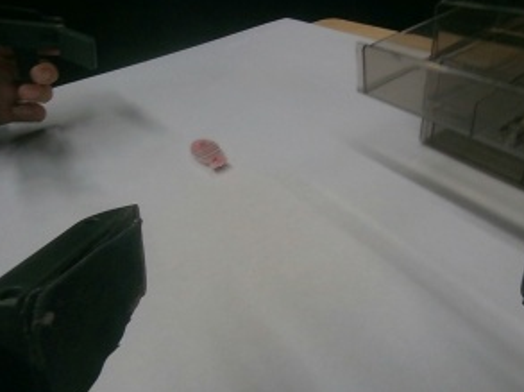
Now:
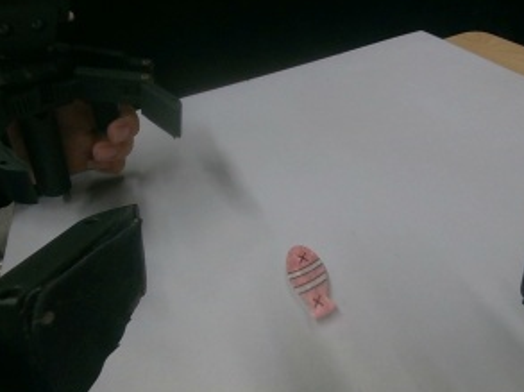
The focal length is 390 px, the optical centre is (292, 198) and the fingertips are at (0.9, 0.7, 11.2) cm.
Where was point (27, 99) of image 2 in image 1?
out of view
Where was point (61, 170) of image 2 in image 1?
out of view
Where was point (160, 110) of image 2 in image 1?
[76, 47]
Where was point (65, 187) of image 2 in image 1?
out of view
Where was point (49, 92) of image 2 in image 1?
out of view
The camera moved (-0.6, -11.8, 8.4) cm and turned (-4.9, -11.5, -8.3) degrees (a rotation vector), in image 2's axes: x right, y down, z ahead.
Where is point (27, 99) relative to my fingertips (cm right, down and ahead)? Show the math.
In image 1: out of view, so can't triangulate
Estimated depth ≈ 23.5 cm
Right of the camera = (x - centre x) * depth / focal length = (27 - 292) * 23.5 / 390 = -16.0 cm
Down from the camera = (y - centre y) * depth / focal length = (99 - 198) * 23.5 / 390 = -6.0 cm
Offset = (right, down, depth) - fingertips = (-16.0, -6.0, 23.5) - (0.9, 0.7, 11.2) = (-16.9, -6.7, 12.3) cm
Between the fingers? no
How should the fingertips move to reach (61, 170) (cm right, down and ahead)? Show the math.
In image 1: out of view, so can't triangulate
Estimated depth ≈ 29.5 cm
Right of the camera = (x - centre x) * depth / focal length = (61 - 292) * 29.5 / 390 = -17.5 cm
Down from the camera = (y - centre y) * depth / focal length = (170 - 198) * 29.5 / 390 = -2.1 cm
Offset = (right, down, depth) - fingertips = (-17.5, -2.1, 29.5) - (0.9, 0.7, 11.2) = (-18.4, -2.8, 18.3) cm
Between the fingers? no
